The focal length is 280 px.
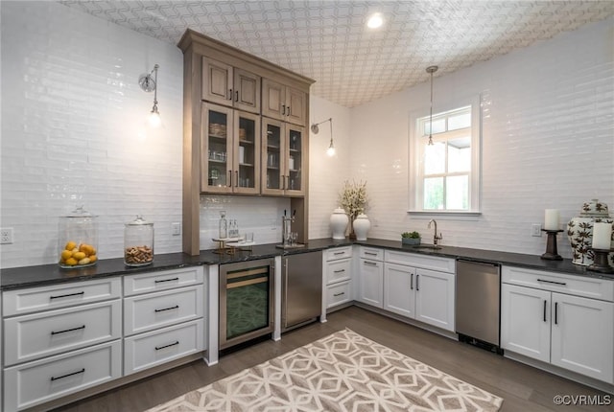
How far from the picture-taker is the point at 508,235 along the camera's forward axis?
9.75 feet

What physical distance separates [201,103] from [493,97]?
3.06m

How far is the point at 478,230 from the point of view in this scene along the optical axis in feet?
10.5

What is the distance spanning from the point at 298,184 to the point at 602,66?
3012 millimetres

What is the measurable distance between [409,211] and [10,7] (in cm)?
423

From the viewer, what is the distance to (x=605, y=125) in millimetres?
2443

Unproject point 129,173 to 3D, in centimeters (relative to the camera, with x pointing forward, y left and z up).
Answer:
(258, 161, 29)

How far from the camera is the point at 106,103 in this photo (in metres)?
2.46

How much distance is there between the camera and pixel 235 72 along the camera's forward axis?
2.90 meters

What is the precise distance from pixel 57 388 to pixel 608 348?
3.76 m

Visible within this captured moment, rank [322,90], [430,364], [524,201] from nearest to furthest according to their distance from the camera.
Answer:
[430,364], [524,201], [322,90]

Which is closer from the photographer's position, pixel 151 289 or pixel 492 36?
pixel 151 289

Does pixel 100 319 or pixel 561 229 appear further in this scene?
pixel 561 229

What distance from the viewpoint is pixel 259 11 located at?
2.37 m

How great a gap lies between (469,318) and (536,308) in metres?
0.56

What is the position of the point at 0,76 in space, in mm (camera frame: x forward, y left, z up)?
(2051, 2213, 938)

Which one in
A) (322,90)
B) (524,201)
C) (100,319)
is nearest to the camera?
(100,319)

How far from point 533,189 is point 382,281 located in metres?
1.83

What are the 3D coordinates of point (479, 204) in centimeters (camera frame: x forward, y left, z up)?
(320, -194, 2)

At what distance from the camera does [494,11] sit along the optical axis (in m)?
2.34

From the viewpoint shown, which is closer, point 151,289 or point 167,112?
point 151,289

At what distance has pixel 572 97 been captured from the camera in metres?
2.61

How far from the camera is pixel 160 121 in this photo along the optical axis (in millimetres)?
2752
